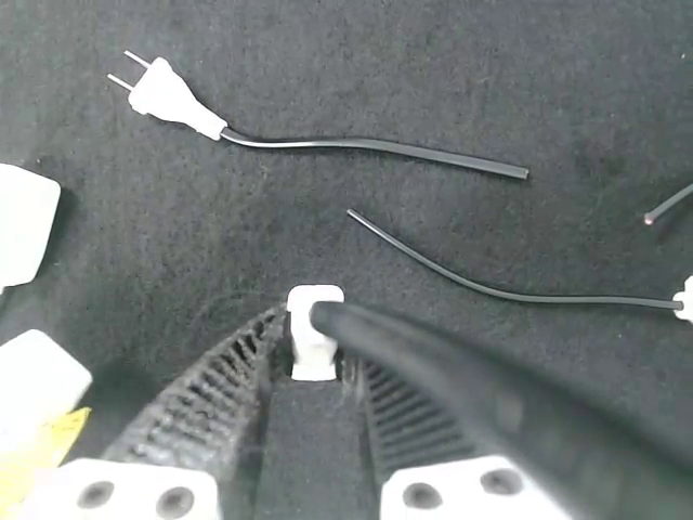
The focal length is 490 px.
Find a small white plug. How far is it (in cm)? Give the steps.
Pixel: (162, 96)
Endpoints: (151, 115), (184, 83)
Size in the image = sqrt((184 - 151)**2 + (115 - 83)**2) = 46 px
Real size ~ 2.0 cm
Distance from the camera = focal length * real size / size in the image = 490 * 2.0 / 46 = 21.3 cm
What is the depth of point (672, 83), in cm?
18.4
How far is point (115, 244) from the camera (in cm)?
21.7
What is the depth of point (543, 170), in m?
0.190
